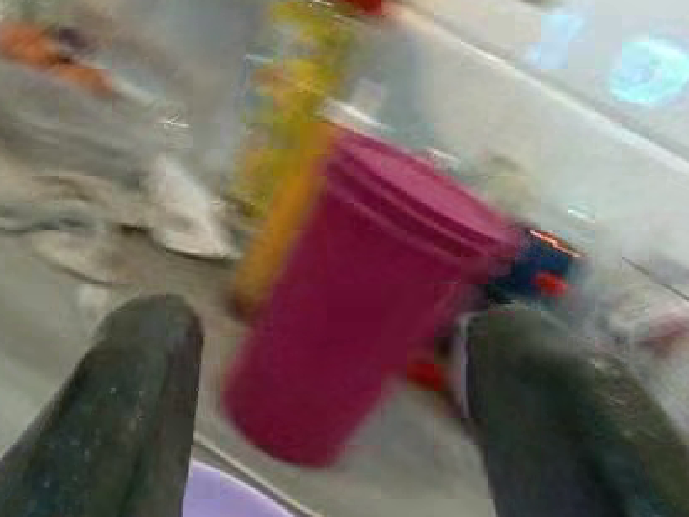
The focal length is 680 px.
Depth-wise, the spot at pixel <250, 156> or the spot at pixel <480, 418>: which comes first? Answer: Going with the spot at pixel <480, 418>.
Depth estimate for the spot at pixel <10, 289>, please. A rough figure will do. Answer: Roughly 36 cm.
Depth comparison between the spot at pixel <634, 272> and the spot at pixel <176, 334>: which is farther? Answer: That would be the spot at pixel <634, 272>.
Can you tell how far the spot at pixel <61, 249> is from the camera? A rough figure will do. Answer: That's 42 cm.
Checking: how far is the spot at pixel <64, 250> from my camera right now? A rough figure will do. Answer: The camera is 42 cm from the spot at pixel <64, 250>.
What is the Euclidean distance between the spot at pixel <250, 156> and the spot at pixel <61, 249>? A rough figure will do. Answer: approx 26 cm
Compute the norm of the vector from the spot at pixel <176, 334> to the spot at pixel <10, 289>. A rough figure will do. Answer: I get 33 cm.
